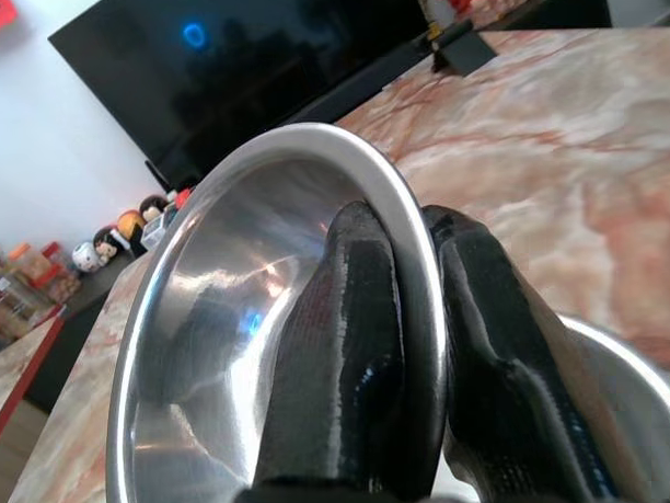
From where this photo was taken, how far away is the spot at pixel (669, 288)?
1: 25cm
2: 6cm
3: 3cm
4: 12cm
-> 1
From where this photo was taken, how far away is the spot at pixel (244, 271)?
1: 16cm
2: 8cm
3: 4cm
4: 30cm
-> 1
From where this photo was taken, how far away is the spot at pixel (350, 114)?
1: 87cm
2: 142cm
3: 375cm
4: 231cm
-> 1
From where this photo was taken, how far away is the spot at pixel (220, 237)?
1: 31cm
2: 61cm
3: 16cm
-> 3
